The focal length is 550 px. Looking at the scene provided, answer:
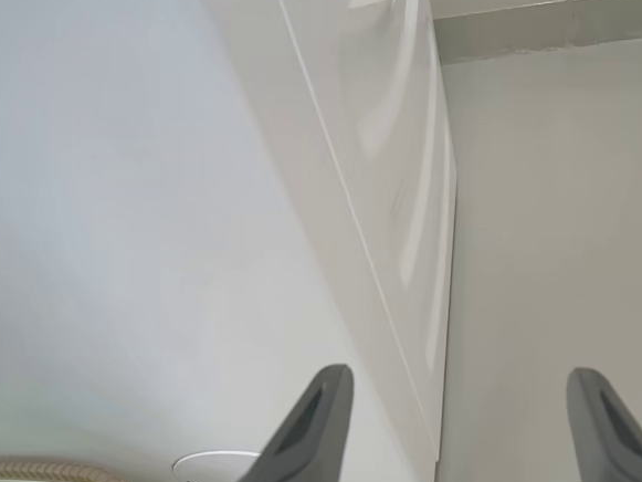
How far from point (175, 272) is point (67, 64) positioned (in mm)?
78

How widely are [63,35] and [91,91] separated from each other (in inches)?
0.58

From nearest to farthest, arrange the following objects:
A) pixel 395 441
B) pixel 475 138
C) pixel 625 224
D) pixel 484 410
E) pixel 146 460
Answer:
pixel 395 441
pixel 146 460
pixel 484 410
pixel 625 224
pixel 475 138

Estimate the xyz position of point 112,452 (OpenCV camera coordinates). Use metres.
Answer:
(-0.123, 0.127, 0.343)

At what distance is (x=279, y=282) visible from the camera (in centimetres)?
20.2

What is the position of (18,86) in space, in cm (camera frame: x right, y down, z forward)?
(-7.9, -4.1, 16.7)

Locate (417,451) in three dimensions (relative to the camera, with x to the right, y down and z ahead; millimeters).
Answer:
(56, 127, 313)

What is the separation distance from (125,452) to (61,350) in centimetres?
10.6

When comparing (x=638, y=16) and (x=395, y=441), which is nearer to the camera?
(x=395, y=441)

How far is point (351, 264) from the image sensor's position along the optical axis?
0.222m

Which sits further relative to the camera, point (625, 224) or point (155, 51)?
point (625, 224)

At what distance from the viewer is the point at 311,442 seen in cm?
8.1

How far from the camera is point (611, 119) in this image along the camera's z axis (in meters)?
0.642

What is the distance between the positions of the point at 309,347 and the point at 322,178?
7.3 centimetres

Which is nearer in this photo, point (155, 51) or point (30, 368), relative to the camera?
point (155, 51)

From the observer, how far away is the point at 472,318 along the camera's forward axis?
48.5 cm

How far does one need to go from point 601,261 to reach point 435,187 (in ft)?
0.609

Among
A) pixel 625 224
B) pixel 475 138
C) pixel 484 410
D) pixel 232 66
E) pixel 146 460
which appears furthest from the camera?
pixel 475 138

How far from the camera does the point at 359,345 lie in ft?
0.743

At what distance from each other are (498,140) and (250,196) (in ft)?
1.868

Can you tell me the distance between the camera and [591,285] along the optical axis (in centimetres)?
47.1

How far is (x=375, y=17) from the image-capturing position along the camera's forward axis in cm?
29.0

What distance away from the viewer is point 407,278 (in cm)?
32.0
